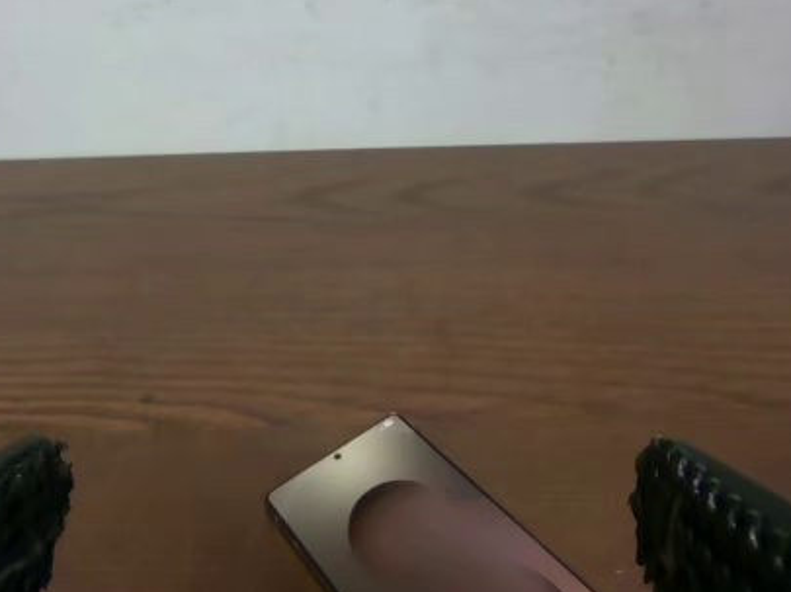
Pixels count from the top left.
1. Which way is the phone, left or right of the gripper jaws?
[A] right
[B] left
[A] right
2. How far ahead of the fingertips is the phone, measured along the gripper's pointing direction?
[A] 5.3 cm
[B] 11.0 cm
[B] 11.0 cm
